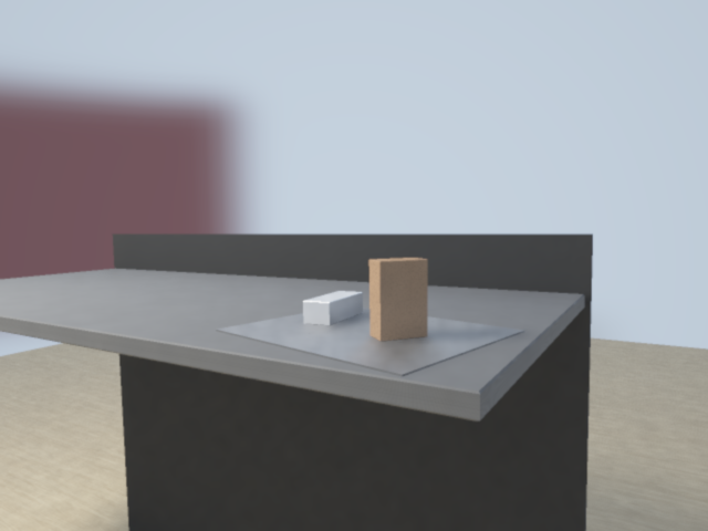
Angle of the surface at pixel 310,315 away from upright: 0°
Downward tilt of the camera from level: 5°
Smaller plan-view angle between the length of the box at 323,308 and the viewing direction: 26°
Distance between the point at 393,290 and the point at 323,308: 5.5 inches
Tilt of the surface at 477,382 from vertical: 90°
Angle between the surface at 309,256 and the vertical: 0°
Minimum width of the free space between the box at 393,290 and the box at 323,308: 3.4 inches
